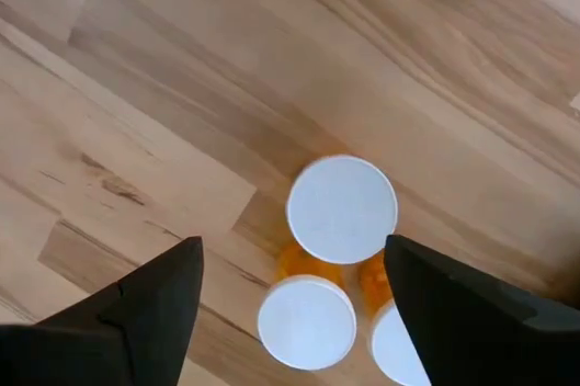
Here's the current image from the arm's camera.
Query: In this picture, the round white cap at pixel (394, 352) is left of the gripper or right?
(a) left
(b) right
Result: (b) right
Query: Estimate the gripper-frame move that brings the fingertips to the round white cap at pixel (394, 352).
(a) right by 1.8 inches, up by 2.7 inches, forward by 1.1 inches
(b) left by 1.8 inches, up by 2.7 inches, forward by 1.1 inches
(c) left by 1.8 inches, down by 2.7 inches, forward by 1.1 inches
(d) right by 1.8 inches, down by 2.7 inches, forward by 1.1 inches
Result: (d) right by 1.8 inches, down by 2.7 inches, forward by 1.1 inches
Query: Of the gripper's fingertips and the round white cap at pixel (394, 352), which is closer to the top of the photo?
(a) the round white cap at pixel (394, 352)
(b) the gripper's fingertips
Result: (b) the gripper's fingertips
